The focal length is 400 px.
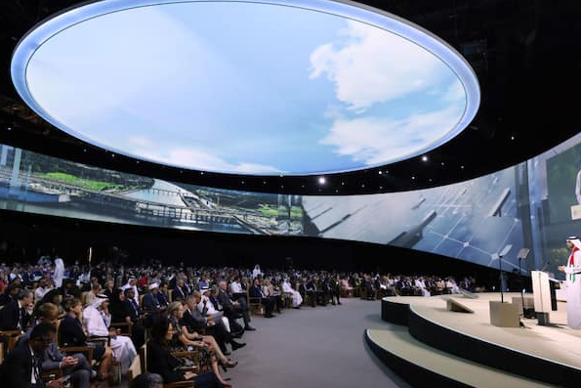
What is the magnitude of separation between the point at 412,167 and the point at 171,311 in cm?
1443

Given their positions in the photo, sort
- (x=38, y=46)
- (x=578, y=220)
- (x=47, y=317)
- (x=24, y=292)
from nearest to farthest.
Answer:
(x=47, y=317) < (x=24, y=292) < (x=38, y=46) < (x=578, y=220)

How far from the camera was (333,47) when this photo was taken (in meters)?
5.65

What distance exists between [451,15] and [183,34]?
5432 mm

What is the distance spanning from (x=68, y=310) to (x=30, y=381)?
1625 mm

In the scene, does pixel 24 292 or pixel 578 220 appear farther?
pixel 578 220

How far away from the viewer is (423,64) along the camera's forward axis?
613 cm

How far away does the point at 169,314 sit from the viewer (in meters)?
4.48

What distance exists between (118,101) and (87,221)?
9964mm

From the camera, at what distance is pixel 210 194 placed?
1867 centimetres

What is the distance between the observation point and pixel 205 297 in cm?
737

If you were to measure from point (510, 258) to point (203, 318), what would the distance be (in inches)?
441

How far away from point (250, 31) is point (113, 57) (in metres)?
2.15

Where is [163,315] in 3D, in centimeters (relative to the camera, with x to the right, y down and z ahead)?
(-116, 110, 358)

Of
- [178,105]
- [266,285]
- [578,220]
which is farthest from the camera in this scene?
[266,285]

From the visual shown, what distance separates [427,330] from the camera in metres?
6.07

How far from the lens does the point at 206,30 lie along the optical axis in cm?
516

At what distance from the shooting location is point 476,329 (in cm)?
538

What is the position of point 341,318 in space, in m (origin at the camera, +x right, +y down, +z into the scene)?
(1.35, 3.33, 10.77)

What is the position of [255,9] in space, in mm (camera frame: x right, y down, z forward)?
(-426, -2204, 4711)

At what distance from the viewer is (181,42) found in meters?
5.43

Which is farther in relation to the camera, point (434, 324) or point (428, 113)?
point (428, 113)

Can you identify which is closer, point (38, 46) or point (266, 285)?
point (38, 46)
